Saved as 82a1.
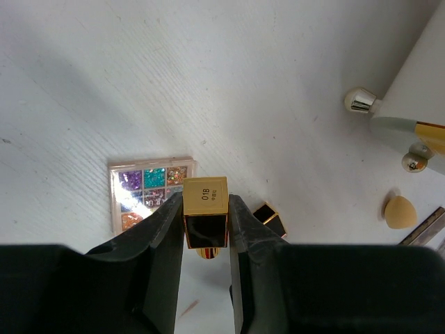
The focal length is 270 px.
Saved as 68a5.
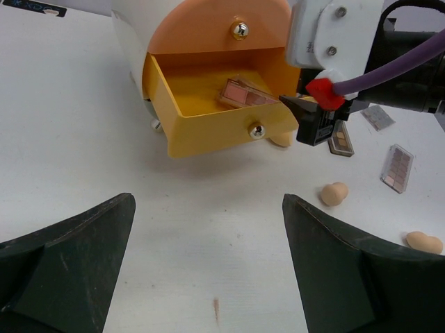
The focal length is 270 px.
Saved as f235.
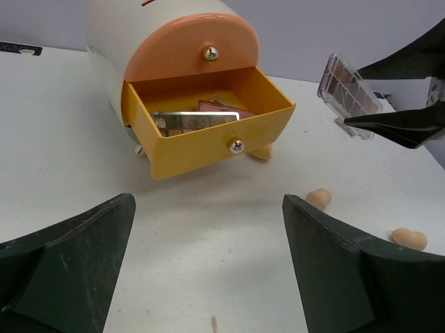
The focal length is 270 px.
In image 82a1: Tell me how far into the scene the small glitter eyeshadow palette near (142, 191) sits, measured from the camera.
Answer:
227 millimeters.
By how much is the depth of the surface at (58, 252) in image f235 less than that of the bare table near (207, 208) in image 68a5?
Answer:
350 millimeters.
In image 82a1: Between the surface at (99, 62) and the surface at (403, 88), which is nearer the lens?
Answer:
The surface at (99, 62).
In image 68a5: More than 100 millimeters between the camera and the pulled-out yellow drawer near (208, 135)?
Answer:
Yes.
